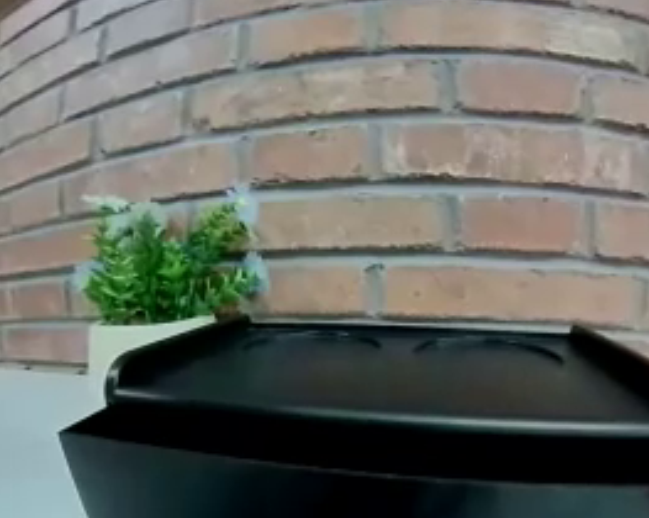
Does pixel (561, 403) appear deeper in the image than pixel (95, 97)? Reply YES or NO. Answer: NO
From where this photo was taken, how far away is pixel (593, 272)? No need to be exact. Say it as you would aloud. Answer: Eleven inches
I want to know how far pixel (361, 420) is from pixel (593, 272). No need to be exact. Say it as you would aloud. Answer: Eleven inches
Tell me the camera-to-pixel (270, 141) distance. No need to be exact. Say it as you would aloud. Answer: Fourteen inches
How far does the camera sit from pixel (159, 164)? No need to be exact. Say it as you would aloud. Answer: Fifteen inches
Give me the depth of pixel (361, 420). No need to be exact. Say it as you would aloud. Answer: Five inches
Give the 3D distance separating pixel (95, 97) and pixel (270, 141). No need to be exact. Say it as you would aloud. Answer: Ten inches
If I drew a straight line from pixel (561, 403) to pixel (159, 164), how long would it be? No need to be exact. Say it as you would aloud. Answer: Sixteen inches
